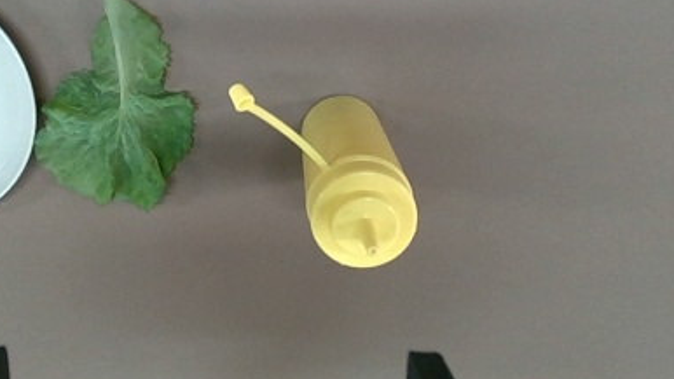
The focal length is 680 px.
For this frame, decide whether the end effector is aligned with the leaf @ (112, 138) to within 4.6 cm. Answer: Nope.
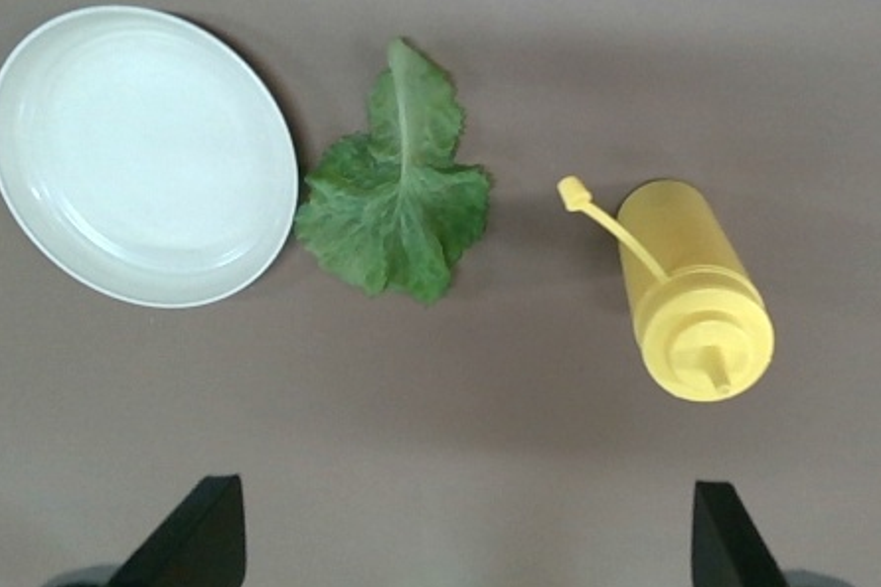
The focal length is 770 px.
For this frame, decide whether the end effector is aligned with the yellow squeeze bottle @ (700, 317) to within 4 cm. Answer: Nope.
